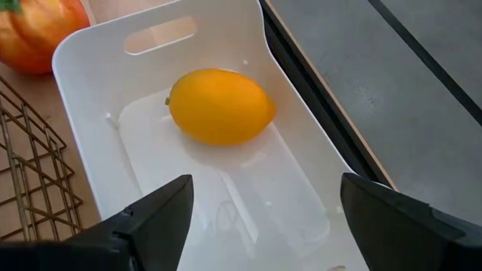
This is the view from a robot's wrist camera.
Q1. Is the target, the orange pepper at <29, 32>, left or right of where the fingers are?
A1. left

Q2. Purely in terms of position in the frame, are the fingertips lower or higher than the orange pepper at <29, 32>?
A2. lower

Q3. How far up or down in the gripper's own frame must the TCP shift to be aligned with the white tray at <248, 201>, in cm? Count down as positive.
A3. 5.8

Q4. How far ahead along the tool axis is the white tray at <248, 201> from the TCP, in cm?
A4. 8.4

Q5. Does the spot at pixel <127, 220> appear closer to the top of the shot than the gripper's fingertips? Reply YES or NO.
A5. NO

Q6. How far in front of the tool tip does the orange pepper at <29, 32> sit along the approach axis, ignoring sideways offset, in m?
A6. 0.120

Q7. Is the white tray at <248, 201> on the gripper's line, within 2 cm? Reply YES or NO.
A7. NO

